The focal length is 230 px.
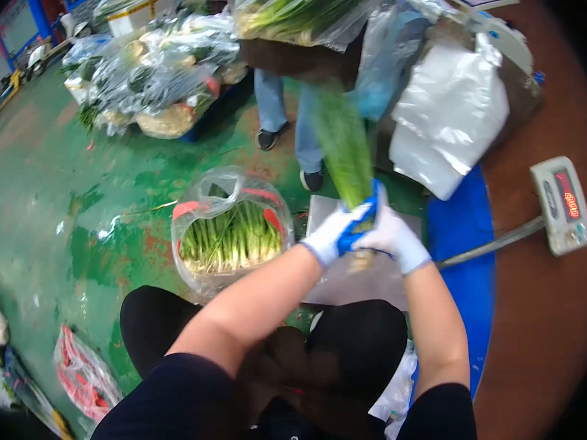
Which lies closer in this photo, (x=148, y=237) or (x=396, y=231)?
(x=396, y=231)

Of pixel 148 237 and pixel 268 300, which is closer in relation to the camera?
pixel 268 300

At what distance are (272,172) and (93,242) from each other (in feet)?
3.299

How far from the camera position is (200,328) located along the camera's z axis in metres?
0.244

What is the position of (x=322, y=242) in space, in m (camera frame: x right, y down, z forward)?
(0.049, 0.037, 0.371)

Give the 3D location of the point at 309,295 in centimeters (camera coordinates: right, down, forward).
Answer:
(7.0, 31.6, 91.0)

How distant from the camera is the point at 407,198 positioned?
1.208 m

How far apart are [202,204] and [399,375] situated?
2.209 ft

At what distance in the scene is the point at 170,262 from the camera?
2.818 feet

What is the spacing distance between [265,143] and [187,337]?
102.8cm

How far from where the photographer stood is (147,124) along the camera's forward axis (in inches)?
33.97

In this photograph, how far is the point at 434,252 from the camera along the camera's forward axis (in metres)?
1.133

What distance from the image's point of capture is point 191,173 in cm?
101.2

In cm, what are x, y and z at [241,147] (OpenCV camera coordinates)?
(-25.7, -36.5, 107.6)

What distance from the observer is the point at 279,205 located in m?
0.780

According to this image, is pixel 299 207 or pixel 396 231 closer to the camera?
pixel 396 231

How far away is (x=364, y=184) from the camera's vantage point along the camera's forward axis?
0.389m

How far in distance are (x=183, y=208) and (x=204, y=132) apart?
0.562 meters

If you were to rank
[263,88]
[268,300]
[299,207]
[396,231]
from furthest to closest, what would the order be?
[299,207] > [263,88] > [396,231] > [268,300]

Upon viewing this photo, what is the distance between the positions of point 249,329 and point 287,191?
33.85 inches

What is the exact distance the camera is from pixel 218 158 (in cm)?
105.0

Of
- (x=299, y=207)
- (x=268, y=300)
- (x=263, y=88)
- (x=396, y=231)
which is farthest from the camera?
(x=299, y=207)

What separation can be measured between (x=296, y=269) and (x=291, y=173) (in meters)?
0.830
